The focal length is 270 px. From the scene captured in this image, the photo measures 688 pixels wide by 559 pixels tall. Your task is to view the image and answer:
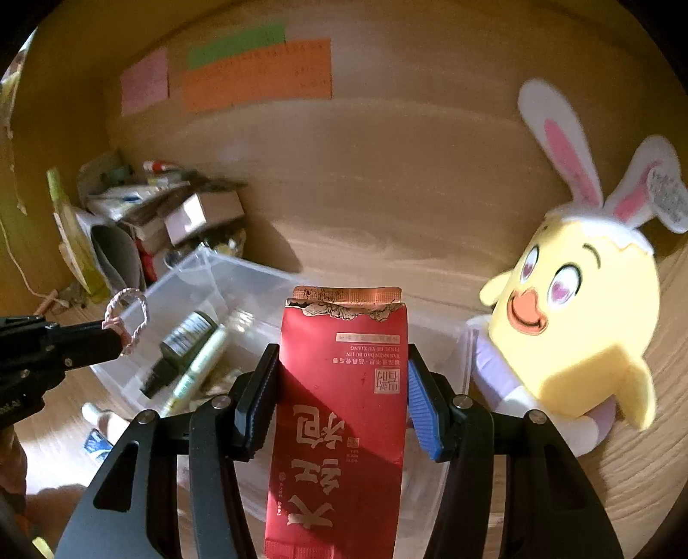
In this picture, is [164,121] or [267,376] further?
[164,121]

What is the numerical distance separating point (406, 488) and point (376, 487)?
99mm

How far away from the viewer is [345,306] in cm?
11.5

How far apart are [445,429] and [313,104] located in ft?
0.878

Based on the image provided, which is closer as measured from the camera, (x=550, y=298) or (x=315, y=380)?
(x=315, y=380)

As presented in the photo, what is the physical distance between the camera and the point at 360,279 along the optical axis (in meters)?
0.319

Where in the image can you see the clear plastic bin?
(224, 275)

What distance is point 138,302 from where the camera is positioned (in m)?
0.180

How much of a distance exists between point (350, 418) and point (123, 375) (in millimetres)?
212

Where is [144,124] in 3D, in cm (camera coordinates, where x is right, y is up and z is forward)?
(-30.6, 25.3, 27.4)

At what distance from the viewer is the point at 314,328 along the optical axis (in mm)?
109

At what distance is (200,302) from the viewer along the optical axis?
254 mm

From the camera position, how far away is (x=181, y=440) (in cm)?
6.1

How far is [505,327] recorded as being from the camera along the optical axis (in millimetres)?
162

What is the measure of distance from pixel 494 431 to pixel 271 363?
8.5cm

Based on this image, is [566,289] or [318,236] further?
[318,236]

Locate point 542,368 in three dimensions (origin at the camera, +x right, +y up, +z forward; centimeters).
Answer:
(12.5, -5.1, 12.2)

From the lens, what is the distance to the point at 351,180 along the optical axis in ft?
0.821
